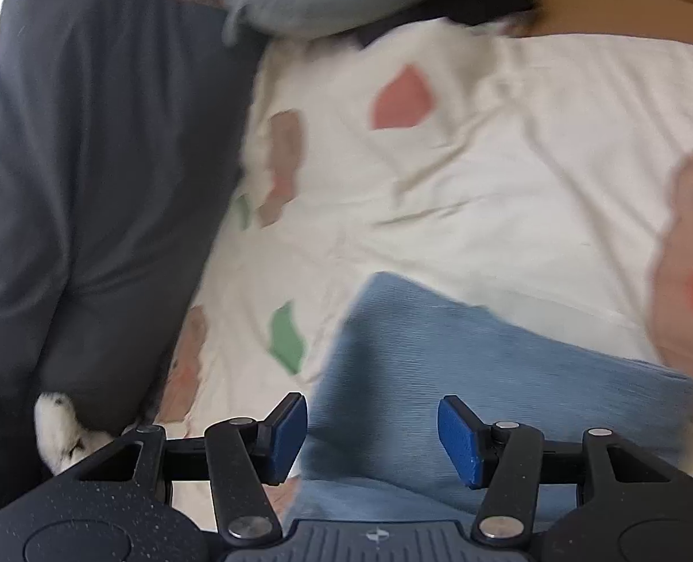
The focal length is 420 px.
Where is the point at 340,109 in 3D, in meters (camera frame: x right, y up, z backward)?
(-0.009, 0.180, -0.428)

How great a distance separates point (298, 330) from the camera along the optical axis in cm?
43.5

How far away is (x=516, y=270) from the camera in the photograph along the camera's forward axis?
0.311 m

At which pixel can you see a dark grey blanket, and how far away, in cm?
(80,190), 48.9 cm

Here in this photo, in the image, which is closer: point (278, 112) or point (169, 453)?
point (169, 453)

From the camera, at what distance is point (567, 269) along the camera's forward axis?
283 mm

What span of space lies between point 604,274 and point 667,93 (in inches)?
6.61

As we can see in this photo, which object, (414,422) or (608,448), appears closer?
(608,448)

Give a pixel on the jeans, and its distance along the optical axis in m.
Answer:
(476, 373), 0.235 m

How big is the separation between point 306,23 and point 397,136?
171 millimetres

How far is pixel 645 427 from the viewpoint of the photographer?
0.176 meters

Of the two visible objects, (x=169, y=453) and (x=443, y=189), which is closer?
(x=169, y=453)

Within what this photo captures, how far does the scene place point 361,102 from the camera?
41.1 cm

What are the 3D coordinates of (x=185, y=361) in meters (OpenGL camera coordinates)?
(-0.241, -0.116, -0.604)

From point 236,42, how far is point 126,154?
0.198m

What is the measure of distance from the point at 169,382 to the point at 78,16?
0.546m

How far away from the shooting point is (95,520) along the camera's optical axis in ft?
0.170

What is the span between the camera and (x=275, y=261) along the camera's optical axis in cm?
49.5

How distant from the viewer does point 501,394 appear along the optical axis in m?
0.222
